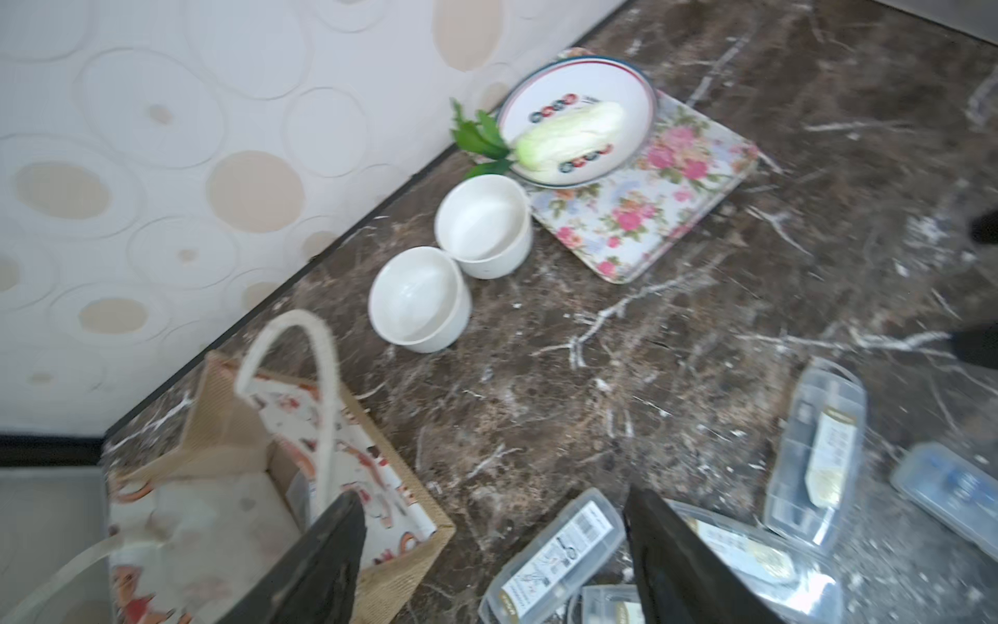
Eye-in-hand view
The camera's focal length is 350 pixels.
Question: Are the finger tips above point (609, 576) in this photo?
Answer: Yes.

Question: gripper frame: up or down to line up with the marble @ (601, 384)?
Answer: The gripper should go down.

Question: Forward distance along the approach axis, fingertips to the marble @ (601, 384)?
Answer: Close to 8.5 inches.

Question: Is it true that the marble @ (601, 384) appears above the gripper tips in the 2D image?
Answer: Yes.

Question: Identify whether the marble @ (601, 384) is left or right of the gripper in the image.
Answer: Should be right.

